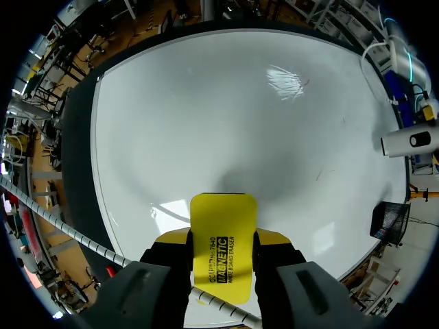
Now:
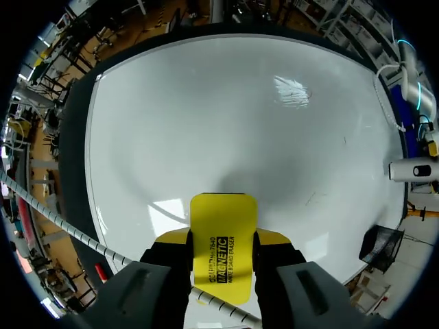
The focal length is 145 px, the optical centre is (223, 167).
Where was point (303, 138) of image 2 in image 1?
[301, 127]
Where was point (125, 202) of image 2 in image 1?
[129, 206]
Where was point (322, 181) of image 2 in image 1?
[324, 169]
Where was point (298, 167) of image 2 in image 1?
[299, 156]
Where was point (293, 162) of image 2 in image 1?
[294, 152]
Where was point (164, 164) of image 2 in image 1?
[166, 163]
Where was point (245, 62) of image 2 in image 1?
[238, 57]
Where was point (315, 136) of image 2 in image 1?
[312, 124]
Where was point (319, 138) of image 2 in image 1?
[317, 126]
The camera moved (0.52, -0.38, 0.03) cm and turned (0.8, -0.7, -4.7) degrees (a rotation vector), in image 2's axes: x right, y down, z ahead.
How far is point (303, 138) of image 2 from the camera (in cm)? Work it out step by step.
Match in image 1: (301, 127)
Lens distortion: too large to triangulate
Estimated depth ≈ 17.9 cm
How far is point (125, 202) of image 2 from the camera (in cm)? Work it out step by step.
Match in image 1: (129, 206)
Lens distortion: too large to triangulate
Estimated depth ≈ 16.7 cm
